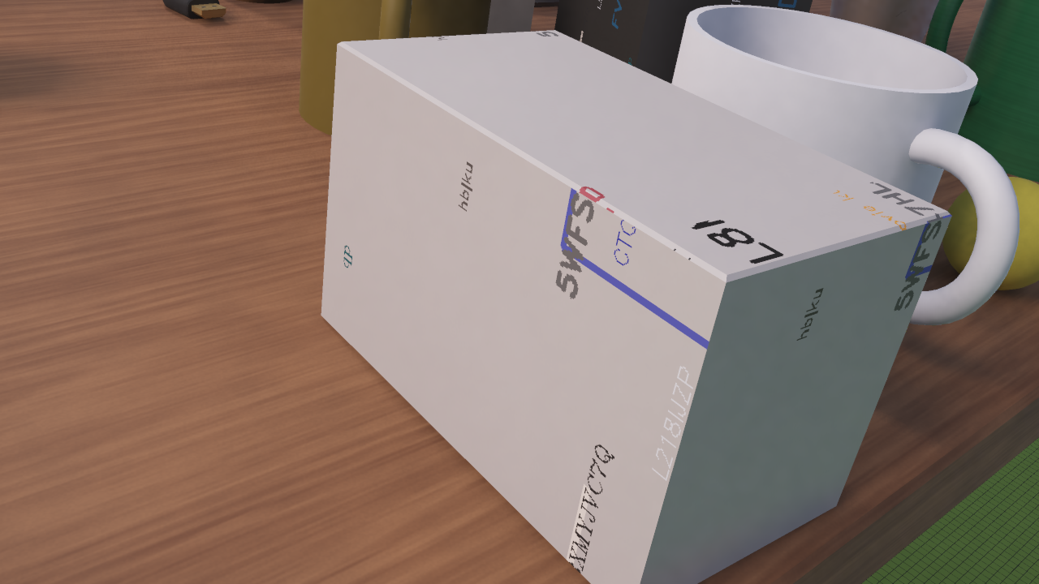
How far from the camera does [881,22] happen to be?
0.61 m

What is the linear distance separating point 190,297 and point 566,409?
127mm

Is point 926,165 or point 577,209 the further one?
point 926,165

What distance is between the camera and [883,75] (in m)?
0.33

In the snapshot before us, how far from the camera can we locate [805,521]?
22.3cm

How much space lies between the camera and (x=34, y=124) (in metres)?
0.35

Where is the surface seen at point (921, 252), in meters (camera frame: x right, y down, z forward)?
(0.079, -0.008, 0.193)

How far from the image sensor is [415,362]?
0.769ft

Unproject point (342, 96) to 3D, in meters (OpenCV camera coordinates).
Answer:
(-0.043, -0.047, 0.236)

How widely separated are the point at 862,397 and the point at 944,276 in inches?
6.68

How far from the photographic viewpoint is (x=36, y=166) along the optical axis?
0.33m

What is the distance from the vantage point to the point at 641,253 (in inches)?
6.58

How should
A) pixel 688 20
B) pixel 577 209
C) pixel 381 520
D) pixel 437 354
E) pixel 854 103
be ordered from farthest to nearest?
pixel 688 20
pixel 854 103
pixel 437 354
pixel 381 520
pixel 577 209

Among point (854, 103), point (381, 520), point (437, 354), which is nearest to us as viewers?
point (381, 520)

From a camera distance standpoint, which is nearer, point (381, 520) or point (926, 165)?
point (381, 520)

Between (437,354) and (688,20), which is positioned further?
(688,20)

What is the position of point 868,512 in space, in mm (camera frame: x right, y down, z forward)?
(82, 52, 232)

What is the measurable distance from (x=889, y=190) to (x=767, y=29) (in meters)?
0.15

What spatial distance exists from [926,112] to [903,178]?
0.02m

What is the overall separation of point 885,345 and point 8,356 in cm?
20.0

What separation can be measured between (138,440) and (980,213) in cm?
21.5

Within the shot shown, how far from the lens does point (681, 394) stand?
0.17 metres

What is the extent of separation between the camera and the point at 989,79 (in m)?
0.47
